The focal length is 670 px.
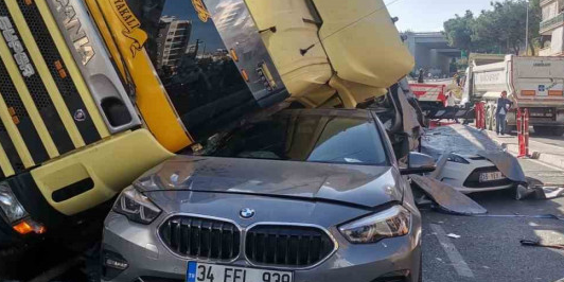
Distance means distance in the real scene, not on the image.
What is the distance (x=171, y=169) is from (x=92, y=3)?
47.4 inches

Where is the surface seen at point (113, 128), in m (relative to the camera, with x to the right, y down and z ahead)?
(-1.10, -0.08, 4.41)

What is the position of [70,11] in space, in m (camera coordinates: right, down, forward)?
(-1.37, -0.84, 4.36)

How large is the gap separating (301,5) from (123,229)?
251 centimetres

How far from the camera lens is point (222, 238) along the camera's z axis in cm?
359

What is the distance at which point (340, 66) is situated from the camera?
18.9 ft

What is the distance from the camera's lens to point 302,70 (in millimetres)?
5150

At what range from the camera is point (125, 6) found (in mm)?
4510

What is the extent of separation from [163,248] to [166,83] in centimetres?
142

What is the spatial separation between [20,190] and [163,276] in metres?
1.52

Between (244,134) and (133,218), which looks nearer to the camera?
(133,218)

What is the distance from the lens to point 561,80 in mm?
26566

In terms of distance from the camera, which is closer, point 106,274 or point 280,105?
point 106,274

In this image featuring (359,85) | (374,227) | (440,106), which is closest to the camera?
(374,227)

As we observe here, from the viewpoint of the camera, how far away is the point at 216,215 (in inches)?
143

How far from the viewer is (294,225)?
3538 millimetres

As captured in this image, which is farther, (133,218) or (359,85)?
(359,85)

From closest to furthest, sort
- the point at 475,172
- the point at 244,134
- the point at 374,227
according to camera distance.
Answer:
1. the point at 374,227
2. the point at 244,134
3. the point at 475,172

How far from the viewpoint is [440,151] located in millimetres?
10744

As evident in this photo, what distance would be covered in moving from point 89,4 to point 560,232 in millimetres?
5607

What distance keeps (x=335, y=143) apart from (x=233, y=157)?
77 centimetres

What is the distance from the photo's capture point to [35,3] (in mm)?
4369

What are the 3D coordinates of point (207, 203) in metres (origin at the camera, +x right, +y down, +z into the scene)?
(-0.42, 0.35, 3.76)
